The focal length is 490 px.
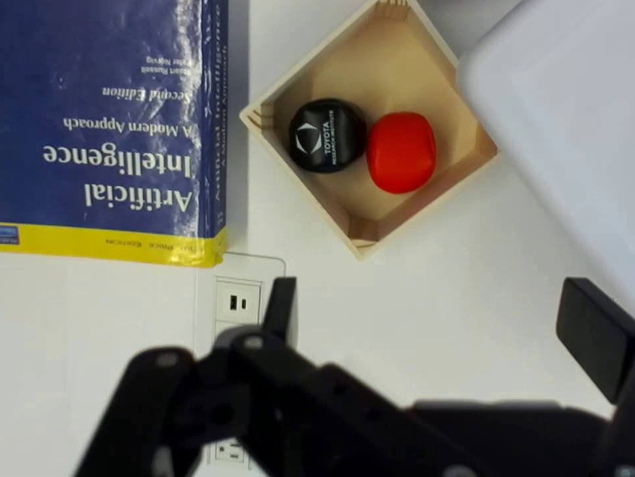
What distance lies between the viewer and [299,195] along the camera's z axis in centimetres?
38.2

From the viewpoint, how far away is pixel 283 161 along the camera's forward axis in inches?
12.69

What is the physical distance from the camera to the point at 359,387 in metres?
0.09

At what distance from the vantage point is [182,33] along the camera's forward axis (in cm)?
32.6

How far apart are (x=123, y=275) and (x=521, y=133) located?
331mm

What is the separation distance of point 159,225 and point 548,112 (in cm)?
26.5

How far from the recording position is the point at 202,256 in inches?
14.24

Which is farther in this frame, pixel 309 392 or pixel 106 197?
pixel 106 197

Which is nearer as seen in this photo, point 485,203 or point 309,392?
point 309,392

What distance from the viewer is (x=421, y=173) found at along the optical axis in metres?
0.33

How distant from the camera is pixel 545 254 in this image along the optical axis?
378 millimetres

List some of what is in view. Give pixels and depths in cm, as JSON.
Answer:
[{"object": "black ball", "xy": [326, 136], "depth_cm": 31.6}]

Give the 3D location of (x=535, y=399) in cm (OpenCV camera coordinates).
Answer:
(18.7, 13.8, 40.9)

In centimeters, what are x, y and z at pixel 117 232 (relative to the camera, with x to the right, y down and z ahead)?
(-14.7, -0.5, 36.3)

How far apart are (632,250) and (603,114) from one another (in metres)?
0.08

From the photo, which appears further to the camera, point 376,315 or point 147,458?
point 376,315

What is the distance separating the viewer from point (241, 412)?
0.382ft

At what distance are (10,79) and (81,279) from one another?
0.17m
